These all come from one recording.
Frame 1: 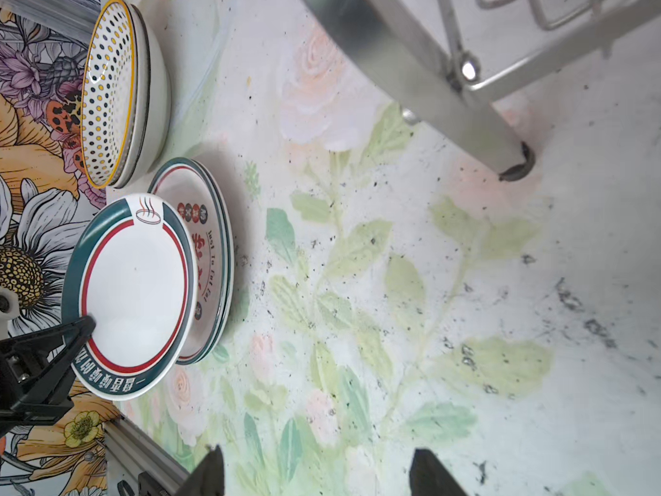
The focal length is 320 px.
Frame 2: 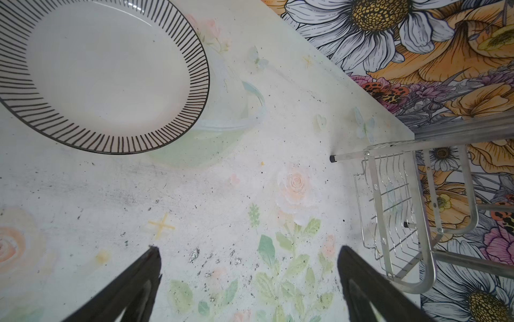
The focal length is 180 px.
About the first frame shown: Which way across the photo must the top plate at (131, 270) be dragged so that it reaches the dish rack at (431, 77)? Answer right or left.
right
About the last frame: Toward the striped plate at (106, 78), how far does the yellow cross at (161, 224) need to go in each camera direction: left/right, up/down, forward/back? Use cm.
6.3 cm to the left, 17.2 cm up, 1.1 cm back
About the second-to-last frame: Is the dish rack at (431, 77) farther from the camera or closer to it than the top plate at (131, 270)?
closer
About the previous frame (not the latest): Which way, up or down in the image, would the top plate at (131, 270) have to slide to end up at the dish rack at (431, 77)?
up
